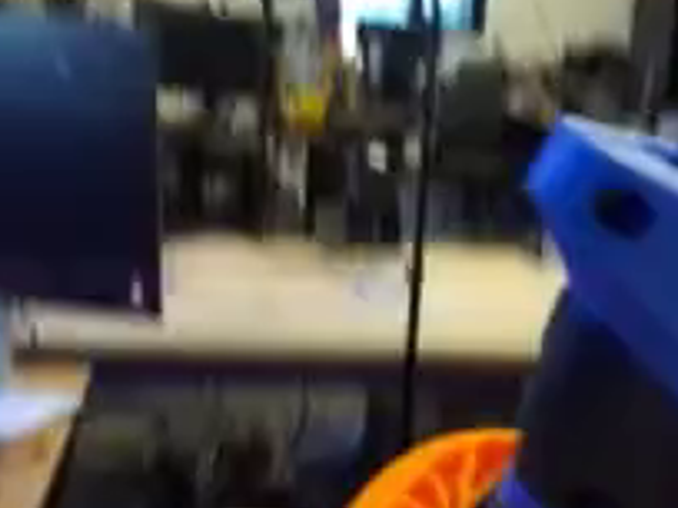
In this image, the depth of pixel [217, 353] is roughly 8.0 feet.
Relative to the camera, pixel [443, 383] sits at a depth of 8.4 feet.
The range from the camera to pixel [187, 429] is 11.0 feet.
